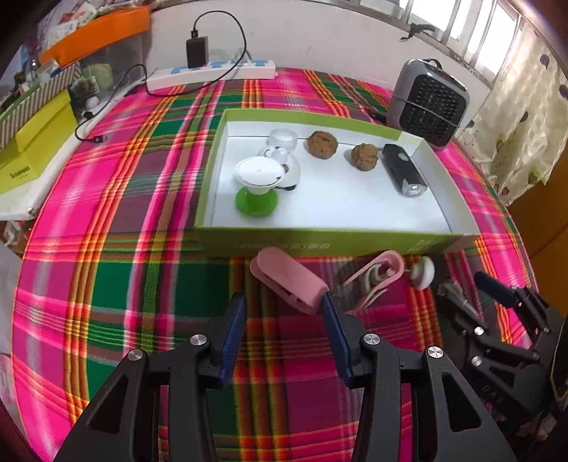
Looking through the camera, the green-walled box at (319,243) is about 0.133 meters away.
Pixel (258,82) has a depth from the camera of 0.315 meters.
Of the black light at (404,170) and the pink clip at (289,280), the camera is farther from the black light.
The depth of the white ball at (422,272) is 0.135 meters.
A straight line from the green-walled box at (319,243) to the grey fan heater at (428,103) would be 0.271 meters long.
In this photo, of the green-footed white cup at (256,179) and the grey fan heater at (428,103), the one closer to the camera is the green-footed white cup.
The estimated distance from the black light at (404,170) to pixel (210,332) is 0.217 meters.
